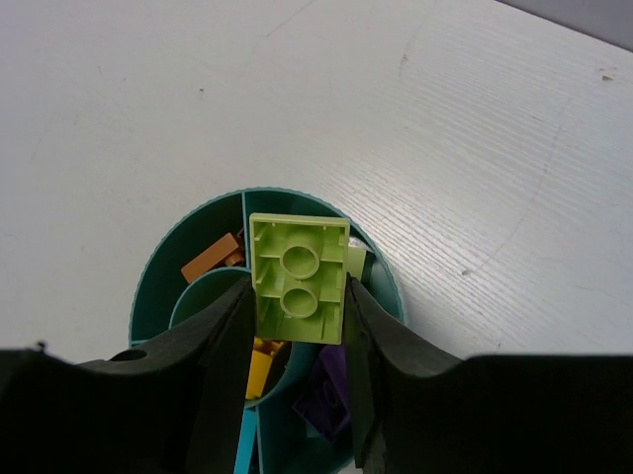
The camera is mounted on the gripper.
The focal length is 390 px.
Question: Tell me the distance from the viewpoint to the spot at pixel (106,343).
Answer: 32.9 cm

Question: Looking at this photo, is the spot at pixel (226,281) or the spot at pixel (549,237) farther from where the picture was taken?
Answer: the spot at pixel (549,237)

Question: I'd like the distance from the camera to the spot at pixel (393,352).
Answer: 7.9 cm

